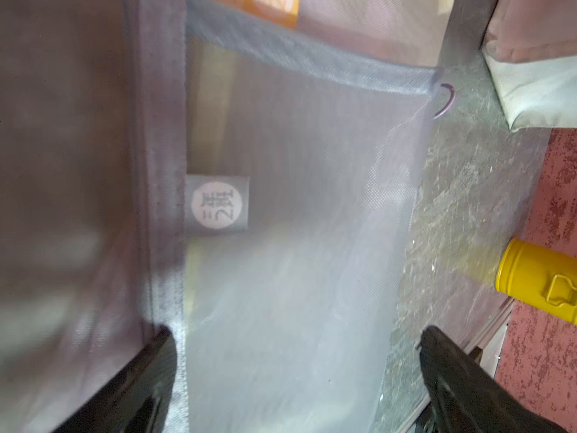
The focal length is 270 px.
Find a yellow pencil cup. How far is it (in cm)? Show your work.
Location: (558, 283)
Opposite edges: (542, 309), (560, 253)
Apparent size = √((560 - 542)² + (309 - 253)²) = 59 px
Physical size ≈ 8.3 cm
Depth = focal length · physical size / apparent size = 270 · 8.3 / 59 = 38.0 cm
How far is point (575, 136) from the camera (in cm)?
50.5
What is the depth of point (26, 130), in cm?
7.3
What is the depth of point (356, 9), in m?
0.120
